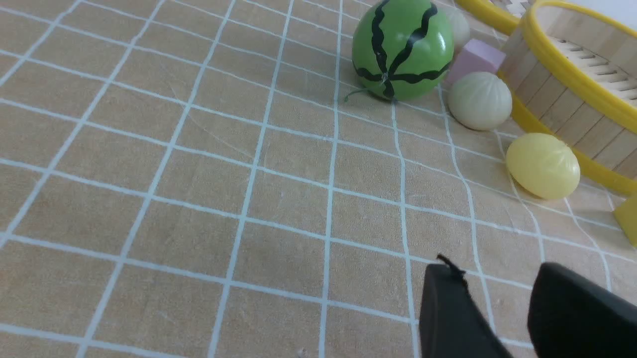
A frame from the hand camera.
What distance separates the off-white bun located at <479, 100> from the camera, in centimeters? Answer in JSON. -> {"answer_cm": 36.2}
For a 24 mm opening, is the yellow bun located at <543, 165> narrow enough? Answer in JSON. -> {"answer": false}
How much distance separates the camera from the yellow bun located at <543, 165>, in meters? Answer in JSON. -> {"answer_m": 0.322}
